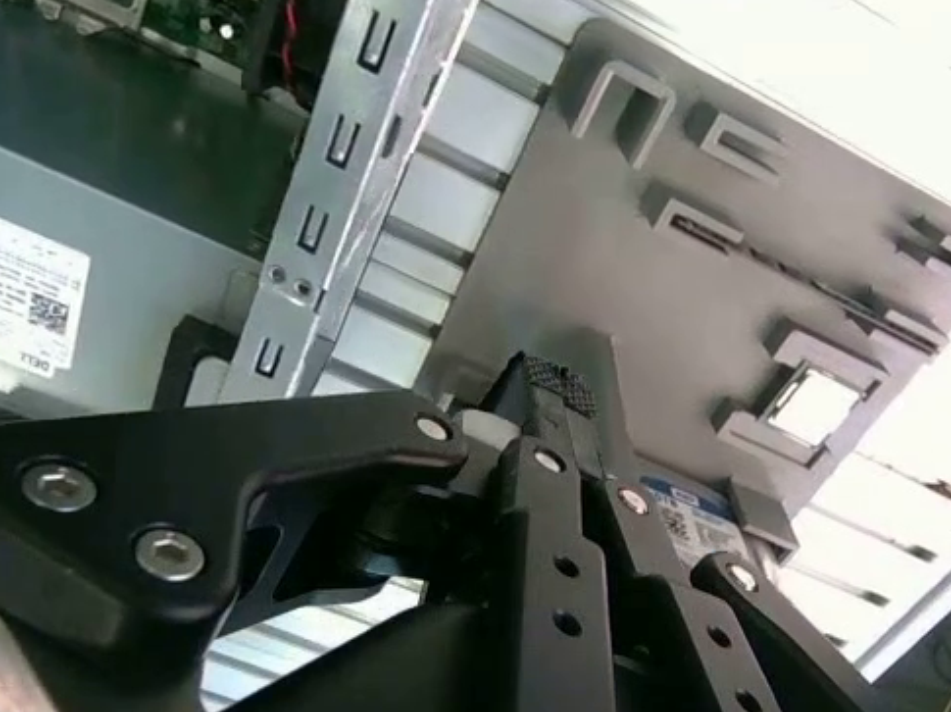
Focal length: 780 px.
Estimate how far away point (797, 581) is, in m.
0.458
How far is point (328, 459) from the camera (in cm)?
9.8
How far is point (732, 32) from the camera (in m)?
0.308
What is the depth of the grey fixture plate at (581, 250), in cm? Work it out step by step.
True span ~ 21.4 cm
Edges: (503, 197), (894, 393)
Apparent span = sqrt((894 - 503)**2 + (393 - 197)**2) = 437 px
Distance = focal length * true span / apparent span = 780 * 21.4 / 437 = 38.2 cm
